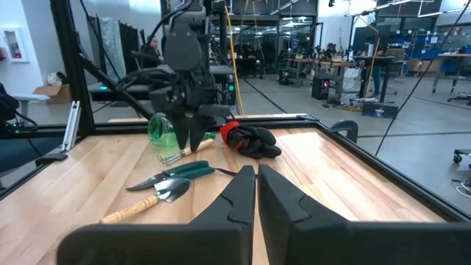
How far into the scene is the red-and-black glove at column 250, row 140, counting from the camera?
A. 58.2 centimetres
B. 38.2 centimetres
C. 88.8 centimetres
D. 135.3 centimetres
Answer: A
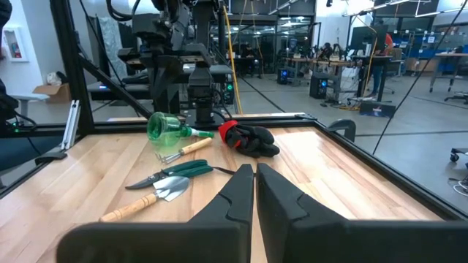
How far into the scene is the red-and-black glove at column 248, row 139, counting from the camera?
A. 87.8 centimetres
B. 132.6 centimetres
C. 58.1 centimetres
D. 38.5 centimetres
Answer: C
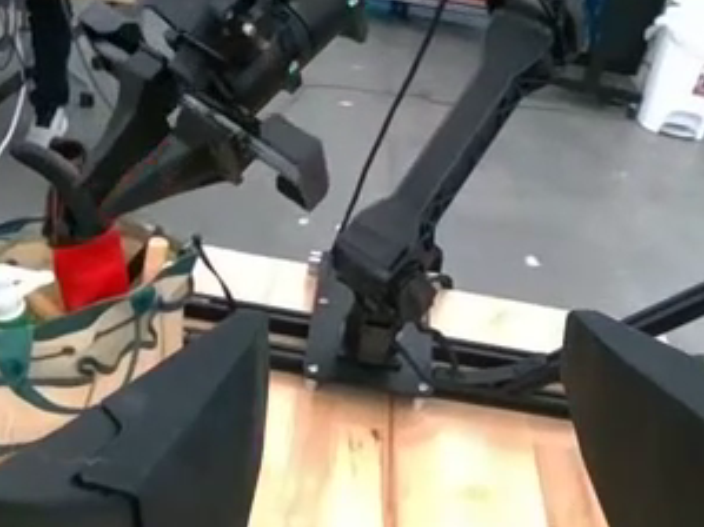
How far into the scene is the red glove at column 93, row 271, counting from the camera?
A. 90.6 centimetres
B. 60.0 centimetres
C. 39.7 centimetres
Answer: B
